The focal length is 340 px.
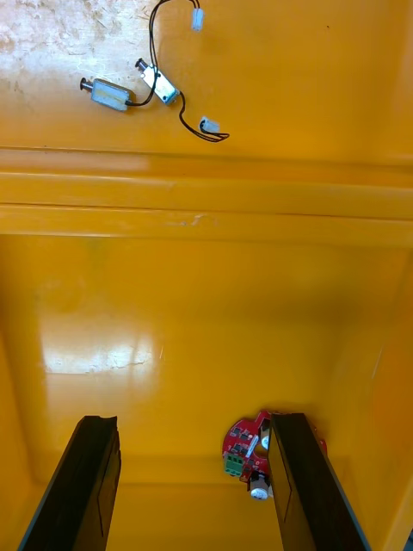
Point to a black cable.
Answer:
(152,35)

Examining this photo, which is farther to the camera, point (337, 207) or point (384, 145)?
point (384, 145)

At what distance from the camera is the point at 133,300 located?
250 millimetres

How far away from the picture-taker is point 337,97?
200 mm

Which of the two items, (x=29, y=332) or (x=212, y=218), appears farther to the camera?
(x=29, y=332)

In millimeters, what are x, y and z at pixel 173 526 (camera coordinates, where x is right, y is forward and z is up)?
(-22, 300, -233)

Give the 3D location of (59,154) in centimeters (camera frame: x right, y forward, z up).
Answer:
(-8.5, 20.7, 6.9)

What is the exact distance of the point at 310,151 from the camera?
211 mm

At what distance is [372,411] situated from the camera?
283 mm

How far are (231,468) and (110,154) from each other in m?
0.28

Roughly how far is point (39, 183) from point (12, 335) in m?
0.16

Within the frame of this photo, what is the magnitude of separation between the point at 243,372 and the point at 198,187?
0.579 ft

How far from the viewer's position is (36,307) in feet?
0.83

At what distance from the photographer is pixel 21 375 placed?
0.910 ft

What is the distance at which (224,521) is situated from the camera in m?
0.30

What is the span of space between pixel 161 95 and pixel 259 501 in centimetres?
35.1

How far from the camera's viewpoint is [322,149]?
0.692 feet

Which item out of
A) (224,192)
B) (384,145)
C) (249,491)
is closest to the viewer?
(224,192)

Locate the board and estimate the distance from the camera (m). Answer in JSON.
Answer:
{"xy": [242, 448], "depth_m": 0.299}
